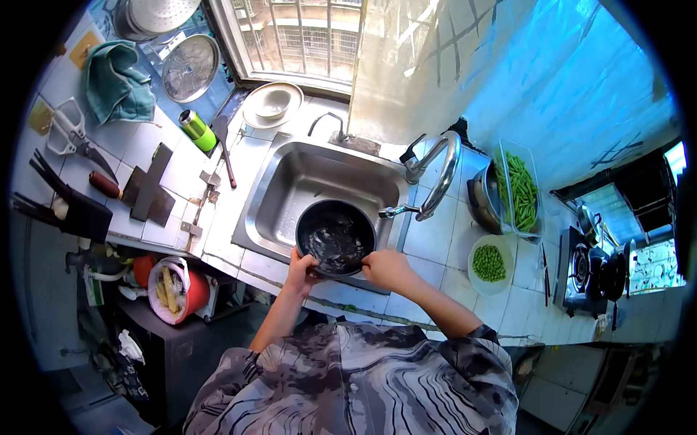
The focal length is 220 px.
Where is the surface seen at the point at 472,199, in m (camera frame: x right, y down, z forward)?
(0.344, -0.070, 0.573)

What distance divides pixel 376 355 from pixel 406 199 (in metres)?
0.488

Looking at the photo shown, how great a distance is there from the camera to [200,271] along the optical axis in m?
0.686

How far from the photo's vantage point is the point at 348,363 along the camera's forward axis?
285 mm

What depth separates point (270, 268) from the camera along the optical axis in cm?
61.4

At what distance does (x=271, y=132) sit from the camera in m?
0.700

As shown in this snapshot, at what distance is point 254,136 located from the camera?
0.697 m

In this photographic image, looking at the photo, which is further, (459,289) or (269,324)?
(459,289)

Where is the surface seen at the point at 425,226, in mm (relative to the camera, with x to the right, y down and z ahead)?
(226, 9, 672)

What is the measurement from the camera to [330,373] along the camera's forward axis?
0.257m

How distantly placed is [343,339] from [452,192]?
0.590 m

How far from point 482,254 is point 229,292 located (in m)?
1.087

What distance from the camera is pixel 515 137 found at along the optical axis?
20.49 inches

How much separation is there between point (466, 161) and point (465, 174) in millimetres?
63

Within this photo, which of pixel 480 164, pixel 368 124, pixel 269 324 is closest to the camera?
pixel 269 324

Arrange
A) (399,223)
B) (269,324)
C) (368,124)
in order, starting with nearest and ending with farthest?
(269,324) < (368,124) < (399,223)

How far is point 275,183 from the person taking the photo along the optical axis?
71.9 cm

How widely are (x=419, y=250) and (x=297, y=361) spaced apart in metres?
0.485

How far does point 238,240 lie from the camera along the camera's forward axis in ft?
2.047

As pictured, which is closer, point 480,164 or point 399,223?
point 399,223

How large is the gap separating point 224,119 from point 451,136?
774 millimetres

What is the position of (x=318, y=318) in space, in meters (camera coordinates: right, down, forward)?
(-0.101, 0.288, 0.631)
